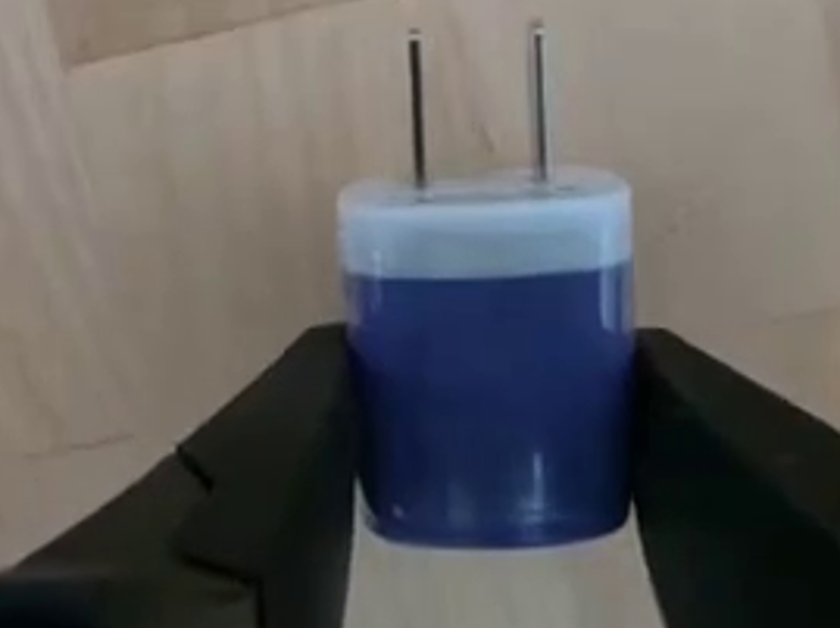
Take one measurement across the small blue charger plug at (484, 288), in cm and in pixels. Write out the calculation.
Physical size ≈ 2.7 cm
Edge pixels: (345, 294), (632, 282)
Size in the image = √((632 − 345)² + (294 − 282)²) = 287 px
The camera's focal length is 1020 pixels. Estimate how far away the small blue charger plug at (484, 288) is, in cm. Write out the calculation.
Depth = focal length × physical size ÷ size in the image = 1020 × 2.7 ÷ 287 = 9.6 cm
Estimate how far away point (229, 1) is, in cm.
12.4
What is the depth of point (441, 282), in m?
0.09
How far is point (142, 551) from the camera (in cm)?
6.1
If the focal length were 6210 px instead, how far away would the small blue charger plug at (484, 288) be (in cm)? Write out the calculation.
Depth = focal length × physical size ÷ size in the image = 6210 × 2.7 ÷ 287 = 58.4 cm
